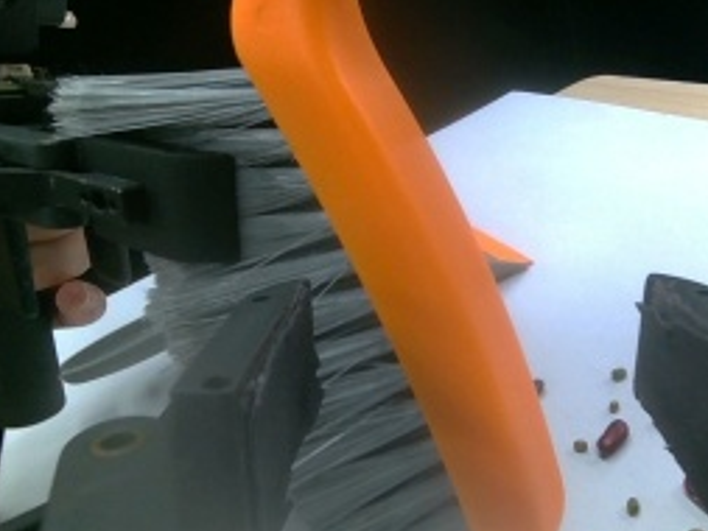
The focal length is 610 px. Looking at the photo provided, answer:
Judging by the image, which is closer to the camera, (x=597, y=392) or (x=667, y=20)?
(x=597, y=392)

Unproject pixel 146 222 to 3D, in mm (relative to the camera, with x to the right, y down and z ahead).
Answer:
(-44, -9, 138)

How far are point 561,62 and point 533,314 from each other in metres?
1.194

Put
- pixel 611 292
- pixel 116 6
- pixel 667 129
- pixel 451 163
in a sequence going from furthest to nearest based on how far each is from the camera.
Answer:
1. pixel 116 6
2. pixel 451 163
3. pixel 667 129
4. pixel 611 292

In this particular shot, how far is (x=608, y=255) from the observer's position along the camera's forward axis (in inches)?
12.45

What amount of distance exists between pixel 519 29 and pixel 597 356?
49.07 inches

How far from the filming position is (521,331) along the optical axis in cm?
29.1

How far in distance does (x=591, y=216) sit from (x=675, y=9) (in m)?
1.054

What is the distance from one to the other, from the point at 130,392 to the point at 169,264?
269mm

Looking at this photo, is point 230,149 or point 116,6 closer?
point 230,149

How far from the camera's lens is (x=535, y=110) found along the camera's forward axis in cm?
53.9

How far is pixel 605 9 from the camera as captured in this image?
120.9cm

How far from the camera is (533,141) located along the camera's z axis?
48.1cm

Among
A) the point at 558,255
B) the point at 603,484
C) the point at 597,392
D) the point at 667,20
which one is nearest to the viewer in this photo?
the point at 603,484

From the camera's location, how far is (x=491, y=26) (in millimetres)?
1305

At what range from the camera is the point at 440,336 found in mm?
84

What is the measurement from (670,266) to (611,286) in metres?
0.031

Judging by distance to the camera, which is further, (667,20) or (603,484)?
(667,20)

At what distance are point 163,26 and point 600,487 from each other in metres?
1.117

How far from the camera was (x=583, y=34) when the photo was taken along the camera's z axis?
1.257m

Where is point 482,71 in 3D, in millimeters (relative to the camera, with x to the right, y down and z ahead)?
(286, -430, 1332)

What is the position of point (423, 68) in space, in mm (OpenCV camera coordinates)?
(150, -414, 1280)

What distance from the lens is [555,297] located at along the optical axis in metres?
0.303
